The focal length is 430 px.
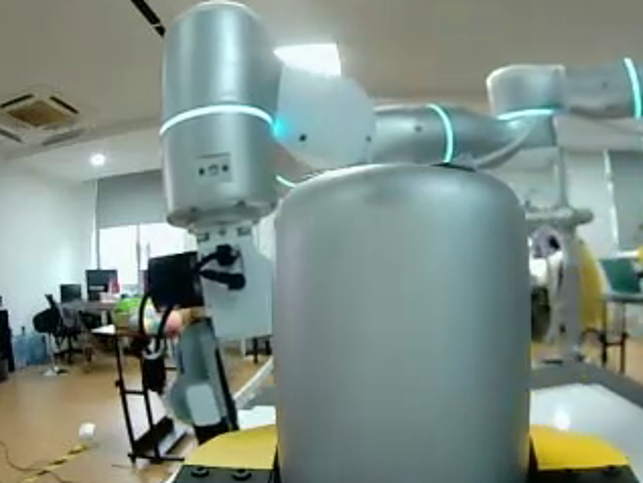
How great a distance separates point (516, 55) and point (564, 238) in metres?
1.855

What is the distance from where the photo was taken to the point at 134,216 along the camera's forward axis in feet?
17.288

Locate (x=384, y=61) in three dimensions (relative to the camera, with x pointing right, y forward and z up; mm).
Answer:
(467, 3284, 1474)

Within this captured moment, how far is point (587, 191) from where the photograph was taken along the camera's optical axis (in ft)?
14.157

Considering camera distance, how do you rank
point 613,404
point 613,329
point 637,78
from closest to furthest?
point 613,404 → point 637,78 → point 613,329

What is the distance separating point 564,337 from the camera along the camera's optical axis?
199.9cm

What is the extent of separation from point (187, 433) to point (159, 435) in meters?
0.229

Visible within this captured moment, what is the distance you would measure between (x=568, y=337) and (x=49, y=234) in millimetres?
5659

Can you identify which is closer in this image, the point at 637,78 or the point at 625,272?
the point at 637,78

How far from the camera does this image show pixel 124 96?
3522 millimetres

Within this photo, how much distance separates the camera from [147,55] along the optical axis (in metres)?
2.892

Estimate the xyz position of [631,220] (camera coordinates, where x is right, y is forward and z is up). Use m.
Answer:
(3.598, 4.081, 0.264)

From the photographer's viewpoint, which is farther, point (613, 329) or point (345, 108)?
point (613, 329)

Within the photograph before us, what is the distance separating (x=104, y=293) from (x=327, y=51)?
4.135 m

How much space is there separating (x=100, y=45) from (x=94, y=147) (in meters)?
2.166

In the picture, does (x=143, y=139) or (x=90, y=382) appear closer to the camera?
(x=90, y=382)

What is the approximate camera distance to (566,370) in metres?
0.694

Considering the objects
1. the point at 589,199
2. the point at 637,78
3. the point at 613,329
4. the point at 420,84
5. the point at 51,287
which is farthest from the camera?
the point at 51,287

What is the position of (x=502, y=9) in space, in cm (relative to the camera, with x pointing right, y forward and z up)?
(113.1, 238.9, 158.0)

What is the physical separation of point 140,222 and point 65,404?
9.132 feet

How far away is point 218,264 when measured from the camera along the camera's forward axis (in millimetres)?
301

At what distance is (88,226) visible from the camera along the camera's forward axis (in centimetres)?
541.9

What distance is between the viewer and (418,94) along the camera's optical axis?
3.883 metres
